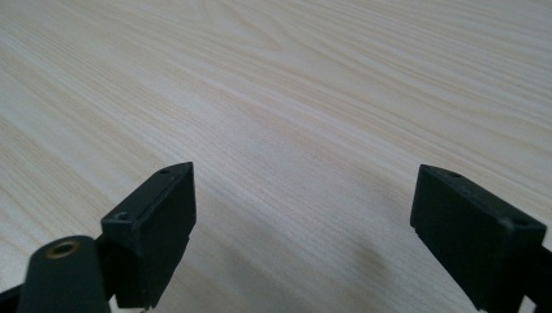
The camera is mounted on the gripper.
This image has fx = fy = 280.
How far does point [52, 18] lie from the point of view of this shot?
Options: 12.5 inches | 20.7 inches | 4.6 inches | 7.6 inches
=> 7.6 inches
What's the depth to point [537, 110]?
Options: 6.5 inches | 0.9 inches | 3.3 inches | 1.7 inches
=> 6.5 inches
Work out how far point [155, 112] is from the camera's viewpoint.
Options: 0.6 inches | 2.8 inches | 6.0 inches | 1.3 inches
=> 6.0 inches
What's the range from the camera to point [509, 252]?
Options: 1.1 inches | 2.4 inches
=> 2.4 inches
Which is nearer to us in this shot, point [423, 202] or point [404, 210]?
Options: point [404, 210] | point [423, 202]
=> point [423, 202]
Please give distance of point [208, 178] from point [537, 110].
Options: 16.3 inches | 35.3 inches | 3.5 inches | 7.5 inches
=> 7.5 inches
Could you tell me how far apart point [509, 252] and point [52, 18] really are?
Options: 18.6 inches | 10.5 inches
=> 10.5 inches
